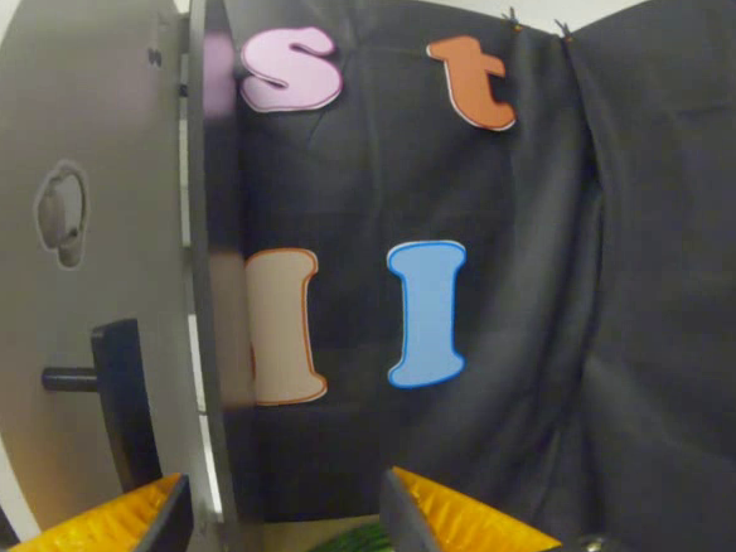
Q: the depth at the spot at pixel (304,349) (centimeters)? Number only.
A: 70.8
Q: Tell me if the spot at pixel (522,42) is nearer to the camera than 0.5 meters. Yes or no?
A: no
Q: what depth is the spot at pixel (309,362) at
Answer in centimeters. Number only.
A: 71.1
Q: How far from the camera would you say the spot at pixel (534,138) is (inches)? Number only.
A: 31.5
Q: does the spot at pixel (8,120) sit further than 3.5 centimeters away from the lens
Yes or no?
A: yes
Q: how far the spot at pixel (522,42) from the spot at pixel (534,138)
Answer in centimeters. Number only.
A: 32.6
